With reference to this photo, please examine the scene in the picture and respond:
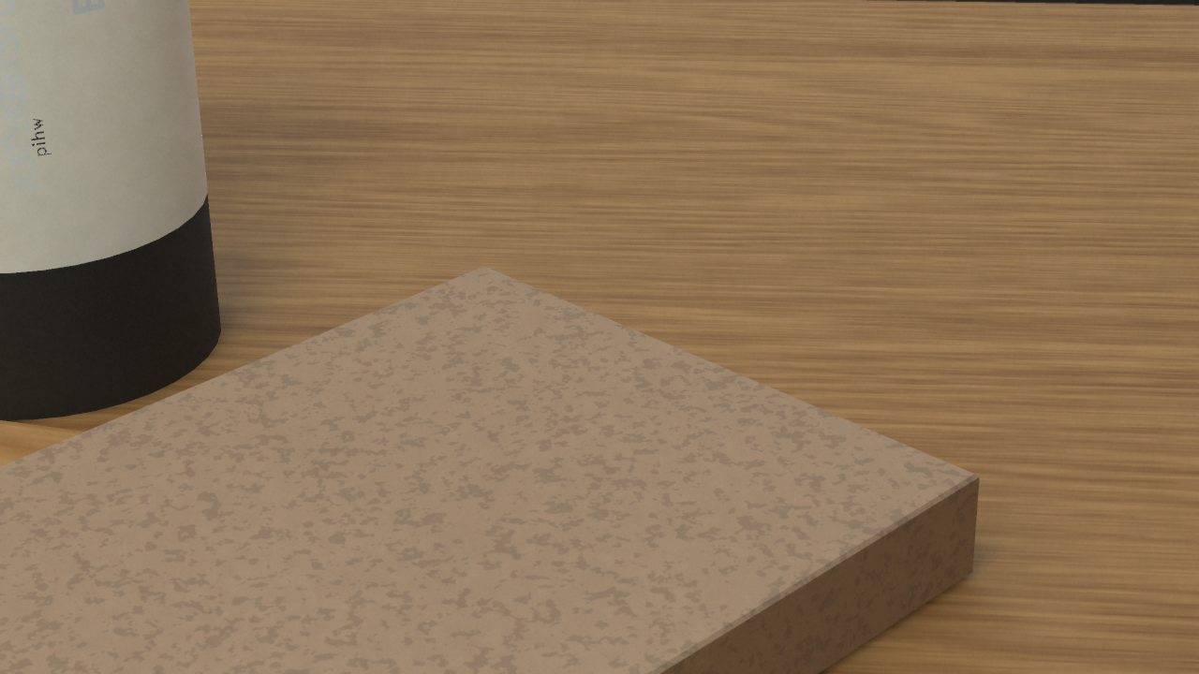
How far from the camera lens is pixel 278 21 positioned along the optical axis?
32.26 inches

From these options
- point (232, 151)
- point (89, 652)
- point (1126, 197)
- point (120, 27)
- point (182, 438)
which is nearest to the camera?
point (89, 652)

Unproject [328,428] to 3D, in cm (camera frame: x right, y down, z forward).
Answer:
(-6.0, 2.0, 48.5)

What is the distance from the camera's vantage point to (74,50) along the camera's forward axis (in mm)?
508

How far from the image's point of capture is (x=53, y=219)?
0.522 m

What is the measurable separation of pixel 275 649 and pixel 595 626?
6.0cm

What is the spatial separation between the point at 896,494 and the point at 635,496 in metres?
0.054

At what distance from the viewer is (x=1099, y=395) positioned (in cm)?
54.8

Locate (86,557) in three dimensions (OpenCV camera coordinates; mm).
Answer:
(-102, 44, 439)

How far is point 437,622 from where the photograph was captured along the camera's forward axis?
416mm

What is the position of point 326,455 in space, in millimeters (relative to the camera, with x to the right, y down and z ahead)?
(-59, 26, 474)

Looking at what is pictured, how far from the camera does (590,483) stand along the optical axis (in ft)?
1.516

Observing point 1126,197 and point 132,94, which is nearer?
point 132,94

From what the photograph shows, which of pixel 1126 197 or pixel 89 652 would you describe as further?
pixel 1126 197

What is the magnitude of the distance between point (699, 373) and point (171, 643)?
0.148m

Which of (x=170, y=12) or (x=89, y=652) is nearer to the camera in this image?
(x=89, y=652)

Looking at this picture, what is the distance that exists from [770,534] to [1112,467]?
0.372 ft

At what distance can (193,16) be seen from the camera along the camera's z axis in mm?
826

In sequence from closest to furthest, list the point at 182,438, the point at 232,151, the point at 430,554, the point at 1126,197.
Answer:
the point at 430,554
the point at 182,438
the point at 1126,197
the point at 232,151

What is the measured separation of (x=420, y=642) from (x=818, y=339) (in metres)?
0.199

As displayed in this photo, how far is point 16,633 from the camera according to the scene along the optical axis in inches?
16.33

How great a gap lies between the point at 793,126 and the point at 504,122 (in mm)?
95

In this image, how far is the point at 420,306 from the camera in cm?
54.0
